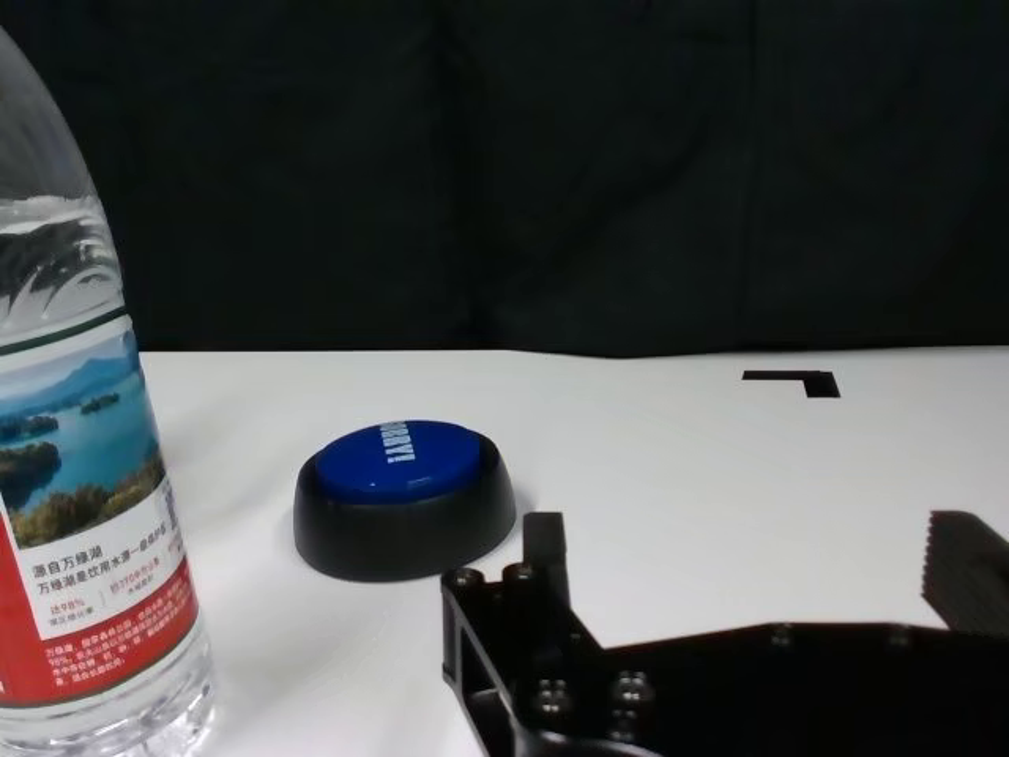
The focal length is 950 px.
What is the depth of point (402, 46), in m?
0.545
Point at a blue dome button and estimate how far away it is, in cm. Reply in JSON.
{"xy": [407, 461], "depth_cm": 35.5}
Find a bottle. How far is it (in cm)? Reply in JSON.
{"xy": [106, 677], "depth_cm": 23.8}
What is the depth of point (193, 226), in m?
0.602
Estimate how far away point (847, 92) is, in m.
0.485
